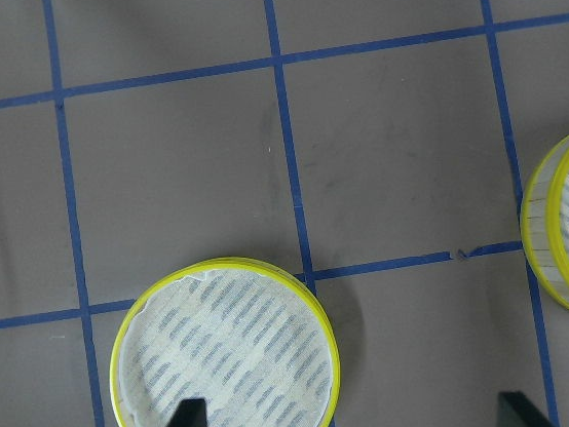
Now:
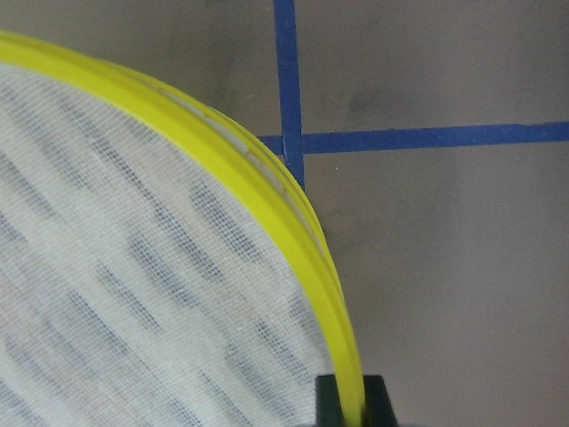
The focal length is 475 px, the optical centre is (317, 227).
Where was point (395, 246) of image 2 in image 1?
[365, 322]
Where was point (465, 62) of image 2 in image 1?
[384, 231]
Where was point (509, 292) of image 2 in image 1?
[427, 340]
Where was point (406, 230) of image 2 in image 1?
[368, 313]
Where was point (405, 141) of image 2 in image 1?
[361, 269]
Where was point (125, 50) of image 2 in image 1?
[231, 243]
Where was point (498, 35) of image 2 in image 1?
[397, 218]
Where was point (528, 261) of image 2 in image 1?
[434, 323]
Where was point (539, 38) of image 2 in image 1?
[417, 217]
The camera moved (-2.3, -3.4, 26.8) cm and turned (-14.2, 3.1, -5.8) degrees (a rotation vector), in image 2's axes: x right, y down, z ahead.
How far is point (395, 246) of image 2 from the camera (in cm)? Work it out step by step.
In image 1: (365, 322)
Lens distortion: small
With the camera's turn undone = (365, 322) rotated by (14.2, -3.1, 5.8) degrees = (335, 206)
Parallax in x = 335 - 395 = -60 px
Pixels from centre = 335 - 317 = 18 px
Depth = (focal length · move right - pixels from centre · move ahead) / parallax = (475 · (-2.3) - 18 · 26.8) / (-60) = (-1092.5 - 482.4) / (-60) = -1574.9 / (-60) = 26.2 cm
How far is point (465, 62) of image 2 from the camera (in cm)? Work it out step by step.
In image 1: (384, 231)
Lens distortion: small
With the camera's turn undone = (384, 231) rotated by (14.2, -3.1, 5.8) degrees = (365, 117)
Parallax in x = 365 - 465 = -100 px
Pixels from centre = 365 - 317 = 48 px
Depth = (focal length · move right - pixels from centre · move ahead) / parallax = (475 · (-2.3) - 48 · 26.8) / (-100) = (-1092.5 - 1286.4) / (-100) = -2378.9 / (-100) = 23.8 cm
